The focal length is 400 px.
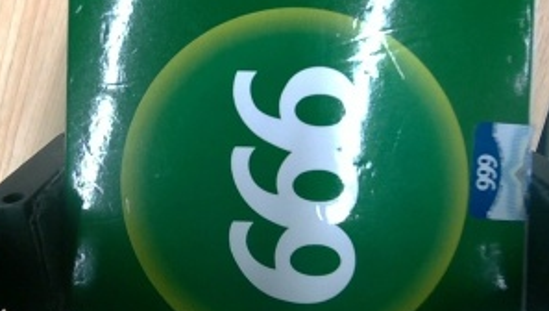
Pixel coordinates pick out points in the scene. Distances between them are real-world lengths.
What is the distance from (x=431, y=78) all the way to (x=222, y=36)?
0.034 metres

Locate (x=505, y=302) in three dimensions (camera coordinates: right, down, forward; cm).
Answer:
(3.8, 2.4, 6.8)

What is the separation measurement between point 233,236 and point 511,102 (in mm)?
49

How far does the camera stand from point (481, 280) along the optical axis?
0.222ft

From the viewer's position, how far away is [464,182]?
0.067 metres

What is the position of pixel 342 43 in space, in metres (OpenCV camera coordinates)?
(0.011, -0.018, 0.065)

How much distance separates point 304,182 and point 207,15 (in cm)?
3.1

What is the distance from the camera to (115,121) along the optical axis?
2.55 inches

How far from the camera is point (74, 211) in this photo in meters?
0.066

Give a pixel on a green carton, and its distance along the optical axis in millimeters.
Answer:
[300,156], 65 millimeters

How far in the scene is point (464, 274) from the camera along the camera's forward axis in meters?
0.067

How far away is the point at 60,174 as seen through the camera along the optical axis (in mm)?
71

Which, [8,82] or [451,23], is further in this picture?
[8,82]

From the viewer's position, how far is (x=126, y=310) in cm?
6.6

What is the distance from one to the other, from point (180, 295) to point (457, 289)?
4.6 centimetres

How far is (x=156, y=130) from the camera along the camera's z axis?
0.065 metres
